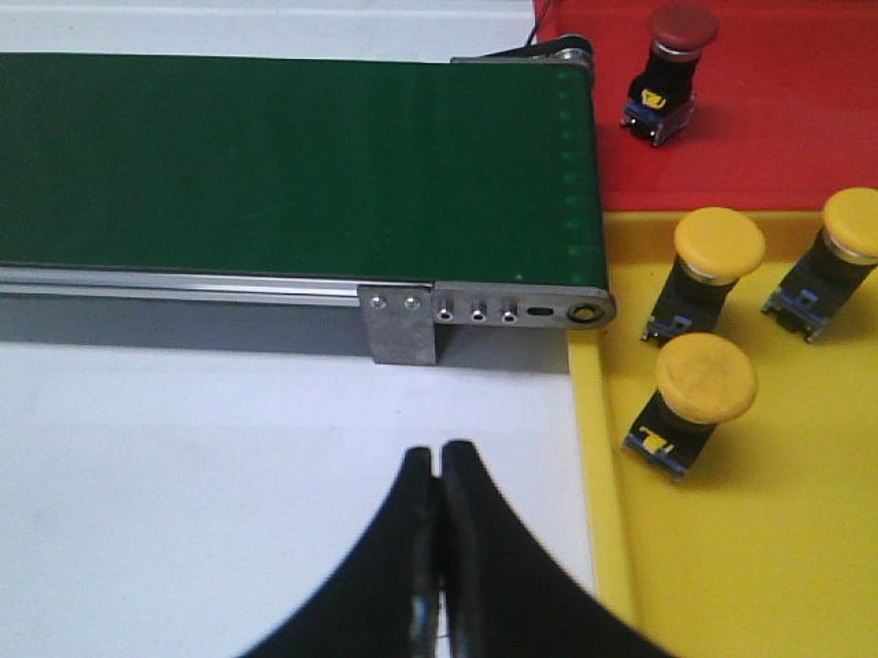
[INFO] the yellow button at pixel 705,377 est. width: 37 mm
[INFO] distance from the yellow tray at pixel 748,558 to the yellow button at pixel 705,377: 94 mm
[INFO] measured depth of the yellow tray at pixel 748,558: 295 mm
